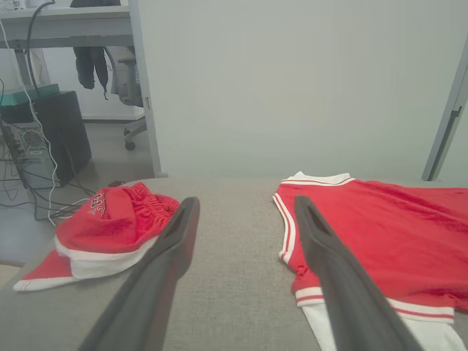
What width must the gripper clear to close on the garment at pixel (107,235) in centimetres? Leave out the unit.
8.5

